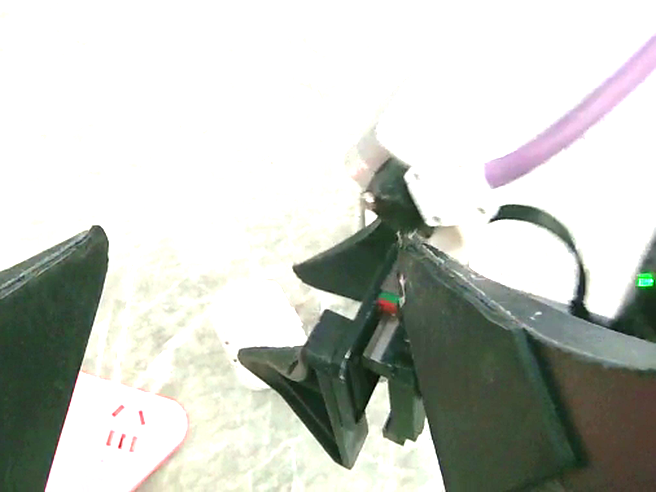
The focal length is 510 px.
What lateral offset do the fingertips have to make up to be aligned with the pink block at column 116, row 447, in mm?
74 to the left
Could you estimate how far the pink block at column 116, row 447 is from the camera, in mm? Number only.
264
